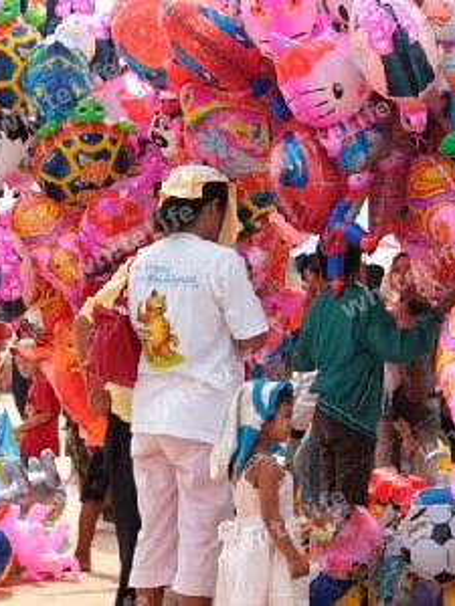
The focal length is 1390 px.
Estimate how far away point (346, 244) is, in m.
5.340
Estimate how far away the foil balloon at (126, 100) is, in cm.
693.0
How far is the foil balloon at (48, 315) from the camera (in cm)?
684.8
